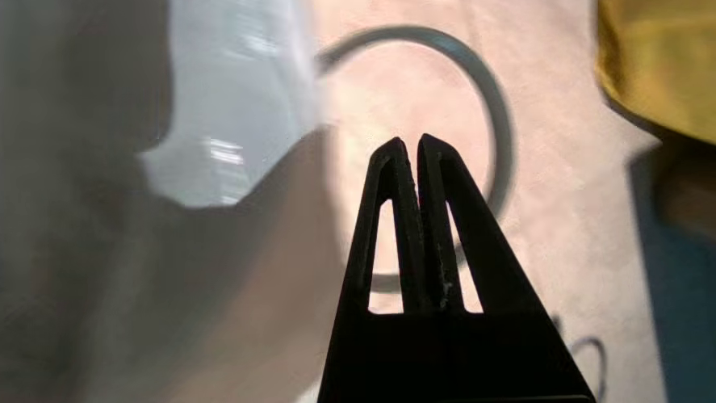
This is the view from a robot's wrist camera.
Give me the range from the camera to the surface at (180, 82). I need it in centimeters.

approximately 40.9 cm

Give me the range from the camera to the surface at (560, 56). I need it in centimeters.

approximately 57.5 cm

Give me the range from the camera to the surface at (475, 73). I need it in centimeters.

approximately 52.7 cm

